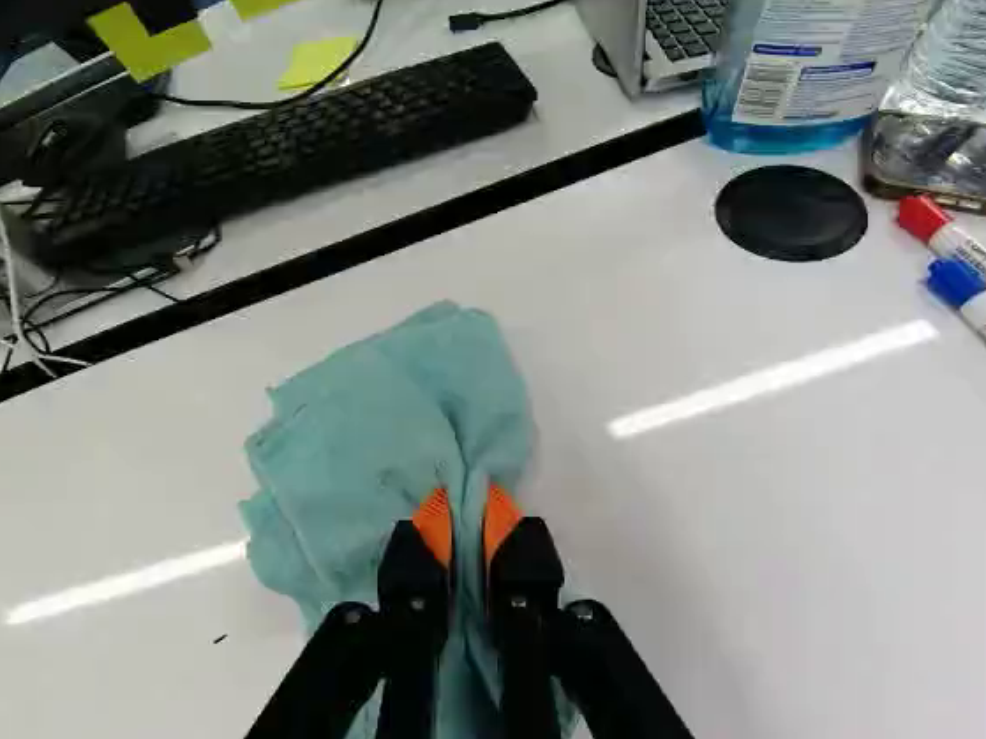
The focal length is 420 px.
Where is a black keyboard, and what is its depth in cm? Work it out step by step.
Position in the image: (425, 108)
Endpoints: (40, 235), (522, 74)
Size in pixels = √((522 − 40)² + (235 − 74)²) = 508 px
Real size ≈ 43.5 cm
Depth = focal length × real size ÷ size in pixels = 420 × 43.5 ÷ 508 = 36.0 cm
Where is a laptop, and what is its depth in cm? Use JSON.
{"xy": [657, 39], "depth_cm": 34.0}
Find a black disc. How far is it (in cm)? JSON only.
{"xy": [791, 214], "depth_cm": 27.3}
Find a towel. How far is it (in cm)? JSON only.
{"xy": [418, 408], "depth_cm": 21.2}
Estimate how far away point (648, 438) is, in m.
0.23
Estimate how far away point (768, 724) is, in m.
0.17
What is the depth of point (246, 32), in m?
0.53
